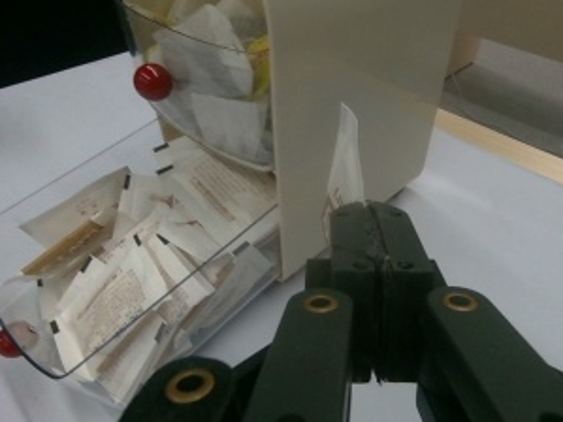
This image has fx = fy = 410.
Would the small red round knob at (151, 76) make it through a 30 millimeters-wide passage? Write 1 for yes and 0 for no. 1
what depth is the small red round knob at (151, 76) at It's about 18.7 centimeters away.
